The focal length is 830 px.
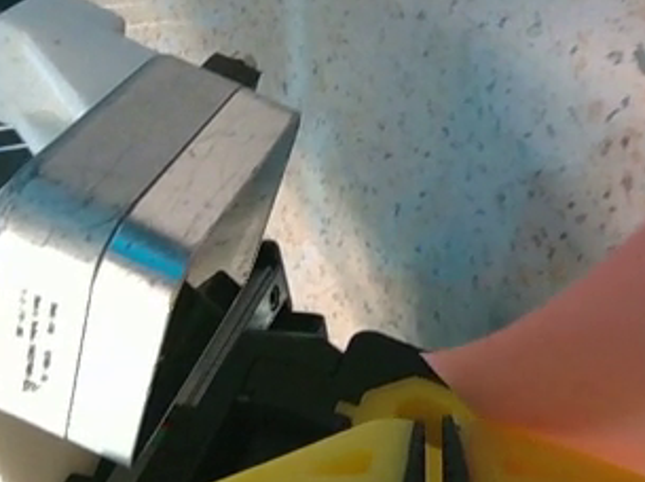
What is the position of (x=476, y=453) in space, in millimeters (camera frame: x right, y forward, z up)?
(15, 80, -20)

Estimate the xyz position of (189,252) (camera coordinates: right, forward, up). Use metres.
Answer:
(-0.015, 0.096, -0.001)

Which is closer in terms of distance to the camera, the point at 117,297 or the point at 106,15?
the point at 117,297

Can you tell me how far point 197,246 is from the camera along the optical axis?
96 mm

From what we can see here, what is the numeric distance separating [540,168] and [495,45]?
0.03m

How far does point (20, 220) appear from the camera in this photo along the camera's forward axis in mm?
97

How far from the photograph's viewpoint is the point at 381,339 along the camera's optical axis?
16.5 centimetres

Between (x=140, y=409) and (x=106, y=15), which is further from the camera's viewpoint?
(x=106, y=15)

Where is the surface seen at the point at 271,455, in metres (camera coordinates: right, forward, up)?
(-0.008, 0.152, -0.037)

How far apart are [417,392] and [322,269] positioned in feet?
0.40

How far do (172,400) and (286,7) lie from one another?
0.14 metres

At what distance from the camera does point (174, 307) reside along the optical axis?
0.10m

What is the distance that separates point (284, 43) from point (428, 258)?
0.09 meters

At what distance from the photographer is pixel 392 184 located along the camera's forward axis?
216mm

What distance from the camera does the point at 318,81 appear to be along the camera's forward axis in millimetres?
244

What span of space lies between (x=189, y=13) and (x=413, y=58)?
0.591 ft

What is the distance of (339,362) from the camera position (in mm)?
160

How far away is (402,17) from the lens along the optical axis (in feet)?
0.63

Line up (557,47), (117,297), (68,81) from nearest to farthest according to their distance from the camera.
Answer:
1. (117,297)
2. (68,81)
3. (557,47)

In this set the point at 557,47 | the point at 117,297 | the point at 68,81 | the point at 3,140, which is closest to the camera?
the point at 117,297

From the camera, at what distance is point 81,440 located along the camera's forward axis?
0.12 metres

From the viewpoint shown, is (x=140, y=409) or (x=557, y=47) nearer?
(x=140, y=409)

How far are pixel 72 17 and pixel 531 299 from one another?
0.337 ft
